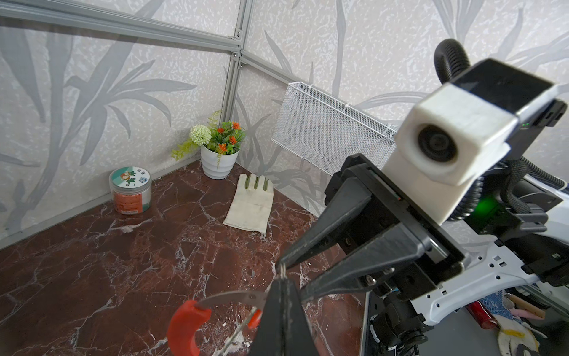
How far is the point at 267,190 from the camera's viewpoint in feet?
2.46

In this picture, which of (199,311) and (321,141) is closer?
(199,311)

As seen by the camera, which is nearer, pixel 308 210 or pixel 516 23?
pixel 516 23

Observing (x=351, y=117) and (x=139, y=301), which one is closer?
(x=139, y=301)

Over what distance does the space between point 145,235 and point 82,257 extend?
0.367ft

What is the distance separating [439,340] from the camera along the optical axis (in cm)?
55.1

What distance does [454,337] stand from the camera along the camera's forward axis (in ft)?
1.89

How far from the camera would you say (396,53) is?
0.54 metres

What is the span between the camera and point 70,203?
1.578 feet

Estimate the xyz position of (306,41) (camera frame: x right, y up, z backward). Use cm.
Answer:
(7.2, 39.2, -61.5)

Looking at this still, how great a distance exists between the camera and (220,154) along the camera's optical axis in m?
0.63

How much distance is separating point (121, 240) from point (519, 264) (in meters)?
0.77

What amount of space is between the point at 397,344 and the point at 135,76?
2.777 feet

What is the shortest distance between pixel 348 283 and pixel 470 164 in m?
0.10

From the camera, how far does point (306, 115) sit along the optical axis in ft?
2.21

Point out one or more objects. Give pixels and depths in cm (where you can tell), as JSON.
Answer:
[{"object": "glove", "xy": [250, 203], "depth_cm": 67.4}, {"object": "pruning shears", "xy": [229, 300]}]

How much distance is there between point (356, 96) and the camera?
0.61m

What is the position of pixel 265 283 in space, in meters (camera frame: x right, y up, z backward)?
(-0.045, -0.251, -0.503)
